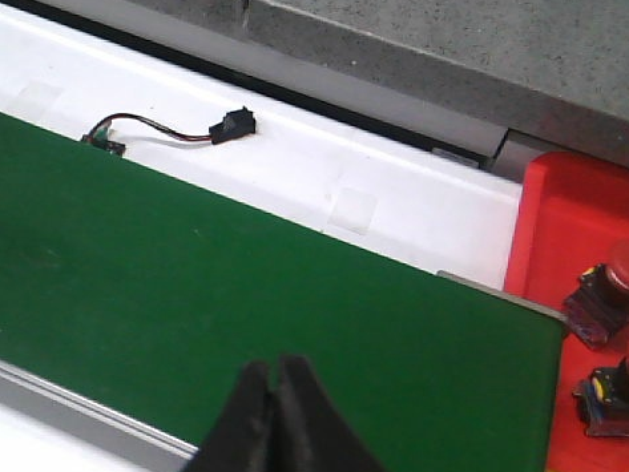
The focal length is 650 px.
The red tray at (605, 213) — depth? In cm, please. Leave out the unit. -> 53
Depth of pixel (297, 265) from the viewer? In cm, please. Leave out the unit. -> 38
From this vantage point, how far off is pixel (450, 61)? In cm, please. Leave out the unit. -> 48
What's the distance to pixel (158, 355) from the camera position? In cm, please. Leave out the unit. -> 34
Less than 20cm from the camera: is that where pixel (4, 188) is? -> No
